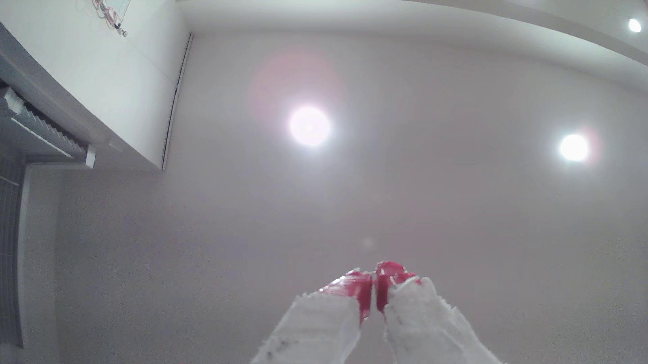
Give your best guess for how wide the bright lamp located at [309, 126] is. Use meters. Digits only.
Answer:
0.16
